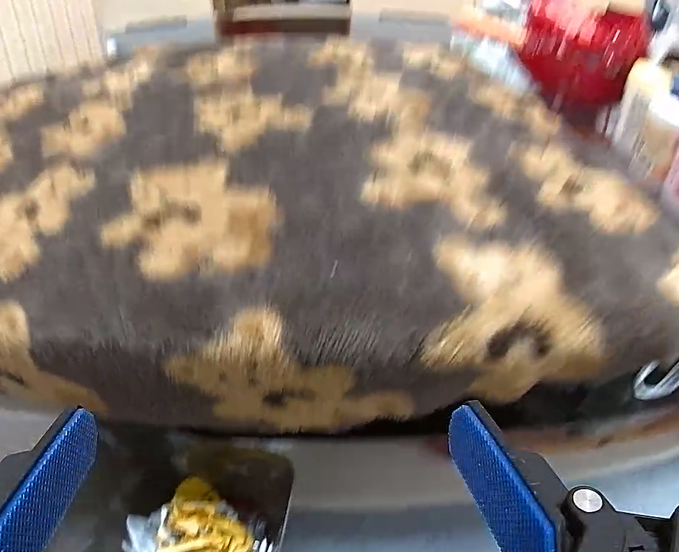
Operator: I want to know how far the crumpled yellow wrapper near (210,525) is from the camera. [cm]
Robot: 35.0 cm
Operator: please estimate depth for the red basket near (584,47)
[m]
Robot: 0.423 m
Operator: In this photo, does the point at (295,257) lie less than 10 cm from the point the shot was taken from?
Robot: No
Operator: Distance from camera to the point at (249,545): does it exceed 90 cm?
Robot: No
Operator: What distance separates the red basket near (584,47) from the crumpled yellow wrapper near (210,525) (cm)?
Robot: 66.6 cm
